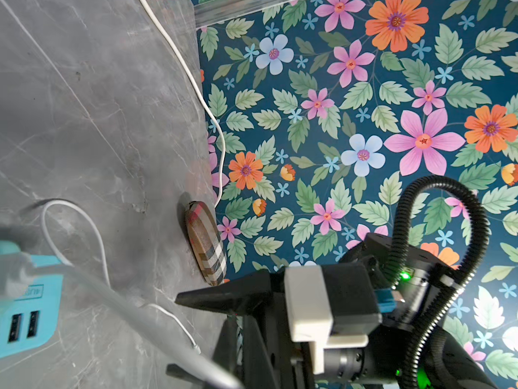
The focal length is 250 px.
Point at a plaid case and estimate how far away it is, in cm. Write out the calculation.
Pixel: (207, 246)
Edge pixels: (192, 247), (220, 238)
Size in pixels = sqrt((220 - 192)**2 + (247 - 238)**2) = 29 px
Physical size ~ 5.2 cm
Distance = focal length * physical size / size in pixels = 250 * 5.2 / 29 = 44.8 cm
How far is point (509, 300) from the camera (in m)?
0.51
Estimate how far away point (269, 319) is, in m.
0.18
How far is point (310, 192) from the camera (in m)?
0.59
